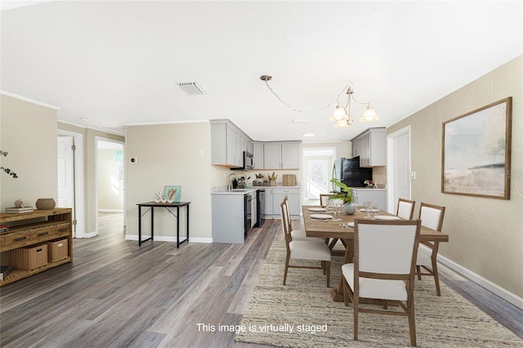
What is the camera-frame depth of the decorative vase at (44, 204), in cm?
297.7
